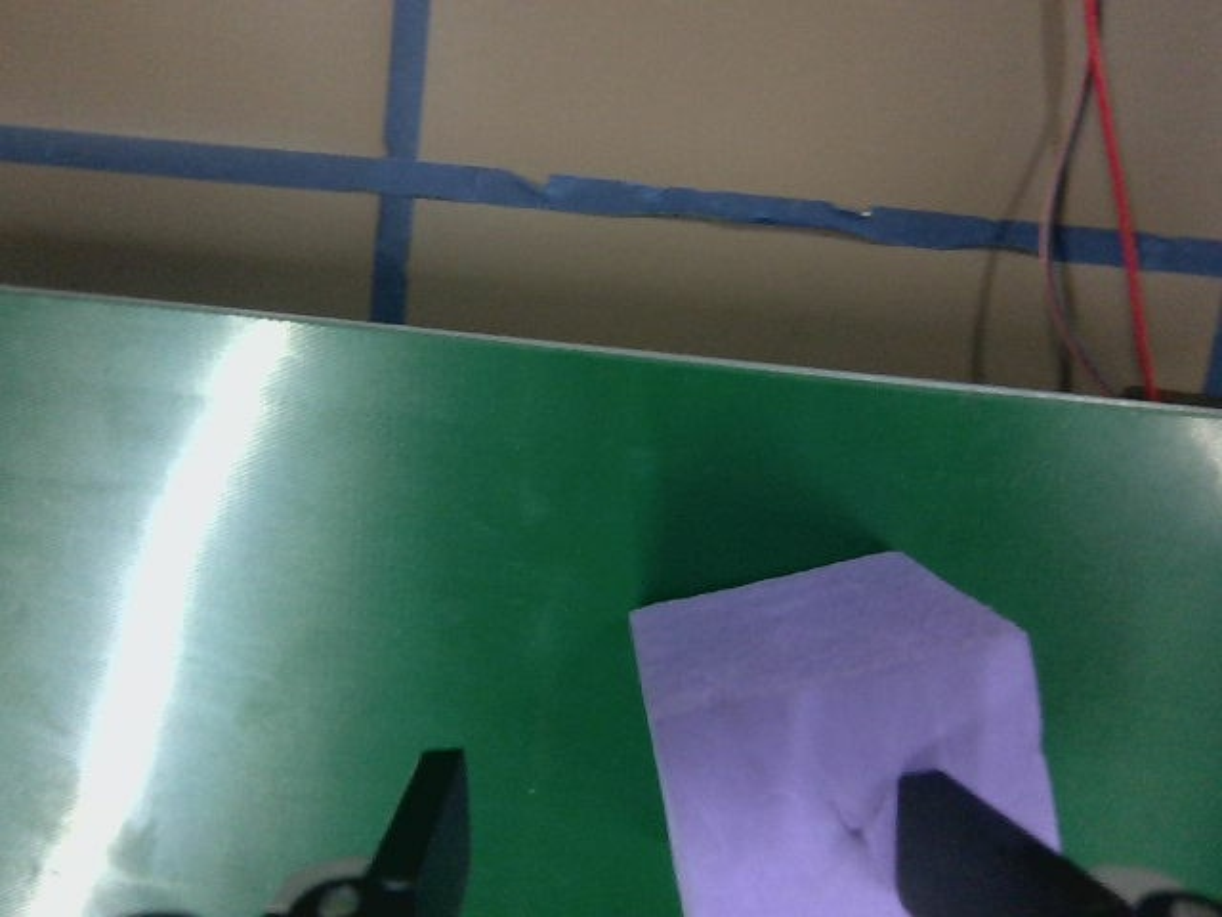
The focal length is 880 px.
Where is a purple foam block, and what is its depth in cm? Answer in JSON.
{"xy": [841, 726], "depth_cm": 14.3}
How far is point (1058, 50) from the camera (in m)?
0.24
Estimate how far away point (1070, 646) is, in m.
0.19
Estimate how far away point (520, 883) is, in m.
0.20
